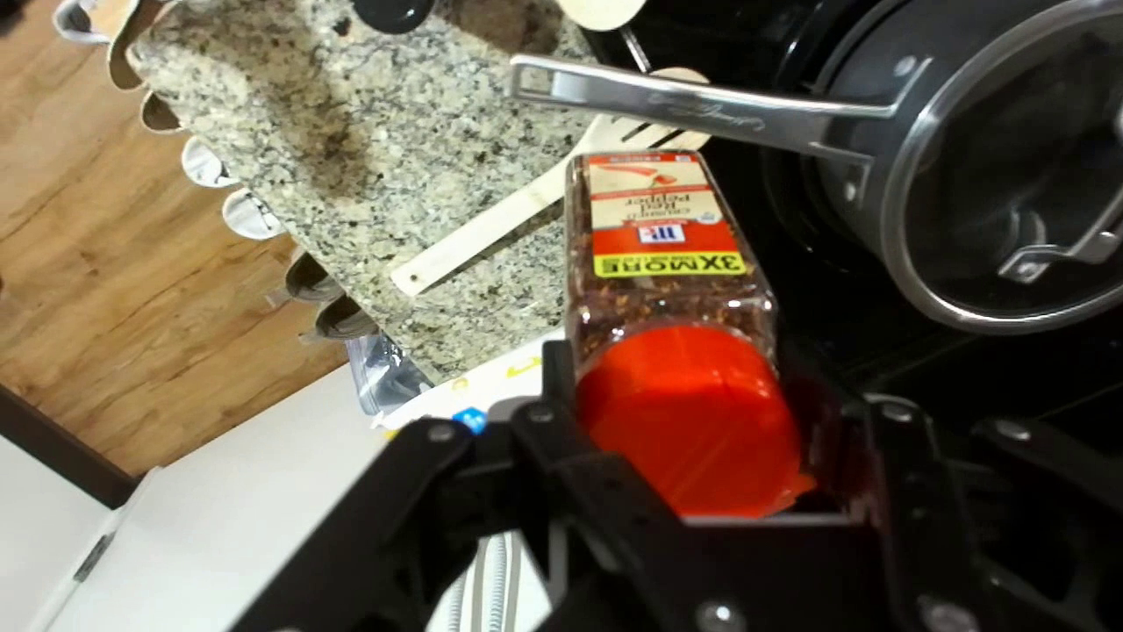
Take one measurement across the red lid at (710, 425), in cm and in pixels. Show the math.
Physical size ≈ 5.5 cm
Edges: (616, 343), (793, 498)
Size in pixels = sqrt((793 - 616)^2 + (498 - 343)^2) = 235 px
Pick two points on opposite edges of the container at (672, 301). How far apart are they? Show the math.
Physical size ≈ 4.9 cm
Edges: (575, 348), (774, 322)
Size in pixels = sqrt((774 - 575)^2 + (348 - 322)^2) = 201 px
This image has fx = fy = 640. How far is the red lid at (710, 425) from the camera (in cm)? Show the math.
Distance from the camera = focal length * physical size / size in pixels = 640 * 5.5 / 235 = 15.0 cm
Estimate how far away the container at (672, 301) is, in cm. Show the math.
Distance from the camera = focal length * physical size / size in pixels = 640 * 4.9 / 201 = 15.6 cm
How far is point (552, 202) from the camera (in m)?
0.461
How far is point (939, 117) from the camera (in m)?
0.299
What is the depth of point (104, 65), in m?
1.267
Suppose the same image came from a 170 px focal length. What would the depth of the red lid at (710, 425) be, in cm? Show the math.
Distance from the camera = focal length * physical size / size in pixels = 170 * 5.5 / 235 = 4.0 cm
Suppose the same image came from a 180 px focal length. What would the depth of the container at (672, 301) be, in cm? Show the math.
Distance from the camera = focal length * physical size / size in pixels = 180 * 4.9 / 201 = 4.4 cm
